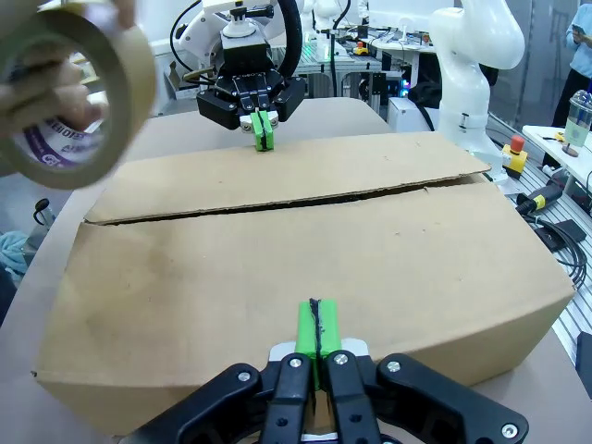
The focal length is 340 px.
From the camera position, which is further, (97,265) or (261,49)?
(261,49)

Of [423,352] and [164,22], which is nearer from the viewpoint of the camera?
[423,352]

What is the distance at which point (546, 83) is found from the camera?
2.33 m

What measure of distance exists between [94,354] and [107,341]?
1.1 centimetres

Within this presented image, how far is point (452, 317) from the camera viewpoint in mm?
164

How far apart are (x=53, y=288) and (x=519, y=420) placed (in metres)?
0.44

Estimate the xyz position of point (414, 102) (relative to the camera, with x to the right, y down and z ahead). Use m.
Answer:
(0.807, -0.836, 2.054)

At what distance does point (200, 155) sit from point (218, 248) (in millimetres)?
145

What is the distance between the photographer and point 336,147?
1.046ft

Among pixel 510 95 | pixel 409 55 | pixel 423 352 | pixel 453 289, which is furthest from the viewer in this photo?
pixel 510 95

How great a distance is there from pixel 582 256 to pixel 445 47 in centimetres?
50.9

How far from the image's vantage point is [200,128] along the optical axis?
0.66 m

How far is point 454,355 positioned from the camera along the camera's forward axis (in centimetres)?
16.8

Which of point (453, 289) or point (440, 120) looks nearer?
point (453, 289)

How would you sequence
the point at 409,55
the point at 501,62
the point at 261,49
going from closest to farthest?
the point at 261,49 → the point at 501,62 → the point at 409,55

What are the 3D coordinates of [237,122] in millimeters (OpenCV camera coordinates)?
(-62, -112, 345)

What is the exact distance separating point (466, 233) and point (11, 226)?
2646 millimetres

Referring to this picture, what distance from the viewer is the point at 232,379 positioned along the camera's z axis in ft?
0.32

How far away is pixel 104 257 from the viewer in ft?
0.69

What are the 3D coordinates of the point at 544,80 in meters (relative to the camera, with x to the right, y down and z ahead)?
(2.382, -1.399, 2.336)

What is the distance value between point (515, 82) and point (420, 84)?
1.72m

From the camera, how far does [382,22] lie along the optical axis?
1928mm

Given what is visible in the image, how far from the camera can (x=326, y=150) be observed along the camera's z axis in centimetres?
31.5
